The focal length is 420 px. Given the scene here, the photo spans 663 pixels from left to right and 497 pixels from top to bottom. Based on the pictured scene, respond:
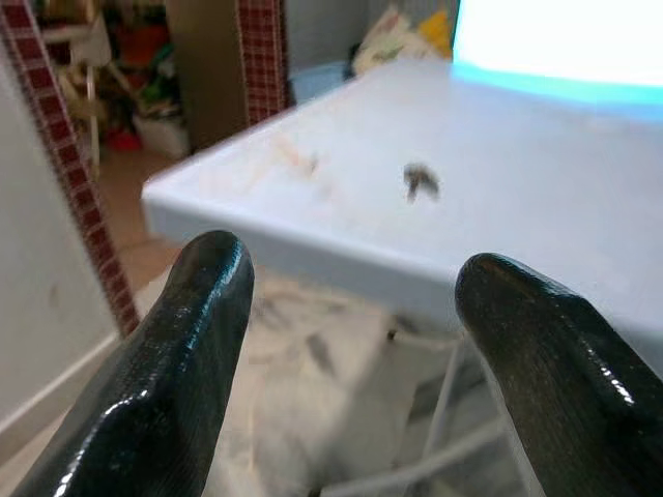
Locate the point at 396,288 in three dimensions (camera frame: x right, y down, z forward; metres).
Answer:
(0.042, 0.027, 0.289)

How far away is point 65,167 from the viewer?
87.2 centimetres

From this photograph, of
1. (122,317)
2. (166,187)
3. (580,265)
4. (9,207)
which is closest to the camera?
(580,265)

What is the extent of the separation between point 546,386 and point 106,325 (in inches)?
46.09

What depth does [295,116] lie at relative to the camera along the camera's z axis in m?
0.549

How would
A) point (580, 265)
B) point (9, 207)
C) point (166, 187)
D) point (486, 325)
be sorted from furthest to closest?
point (9, 207), point (166, 187), point (580, 265), point (486, 325)

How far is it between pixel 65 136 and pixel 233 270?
96.8 cm

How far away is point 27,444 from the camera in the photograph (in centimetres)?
91.5

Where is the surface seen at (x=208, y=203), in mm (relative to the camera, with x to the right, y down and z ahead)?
(-104, -37, 347)

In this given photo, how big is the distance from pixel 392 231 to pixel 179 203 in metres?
0.179

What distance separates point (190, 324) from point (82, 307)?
108.8 cm

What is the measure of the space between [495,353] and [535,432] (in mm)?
18

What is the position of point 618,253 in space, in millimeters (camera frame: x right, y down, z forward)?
(196, 3, 287)

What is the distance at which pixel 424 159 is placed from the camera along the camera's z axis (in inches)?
16.59

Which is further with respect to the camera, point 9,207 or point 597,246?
point 9,207

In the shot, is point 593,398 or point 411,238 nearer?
point 593,398

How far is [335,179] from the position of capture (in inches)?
15.11

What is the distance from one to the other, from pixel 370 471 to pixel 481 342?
89.0 cm

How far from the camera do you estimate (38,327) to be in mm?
902

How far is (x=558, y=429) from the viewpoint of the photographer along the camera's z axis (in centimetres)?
6.7

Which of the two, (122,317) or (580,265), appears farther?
(122,317)

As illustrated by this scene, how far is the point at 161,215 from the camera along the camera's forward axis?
364mm

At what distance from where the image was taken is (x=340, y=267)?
0.302 metres
